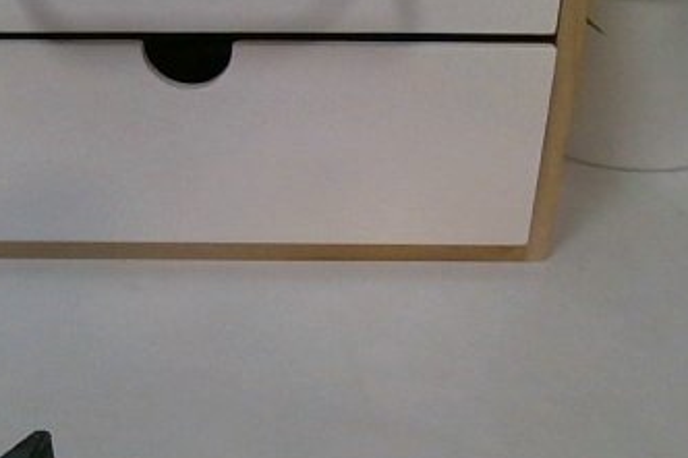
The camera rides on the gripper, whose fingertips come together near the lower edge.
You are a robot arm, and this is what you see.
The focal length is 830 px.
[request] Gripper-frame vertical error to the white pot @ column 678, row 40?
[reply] The gripper should go 5.2 centimeters down.
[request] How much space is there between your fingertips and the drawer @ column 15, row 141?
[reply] Approximately 33.0 centimeters.
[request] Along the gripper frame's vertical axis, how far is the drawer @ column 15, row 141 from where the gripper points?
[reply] Move the gripper 7.2 centimeters down.
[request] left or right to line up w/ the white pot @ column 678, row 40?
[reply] Right, no doubt.
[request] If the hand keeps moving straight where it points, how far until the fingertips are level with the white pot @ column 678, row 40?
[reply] Roughly 39.1 centimeters ahead of the tips.
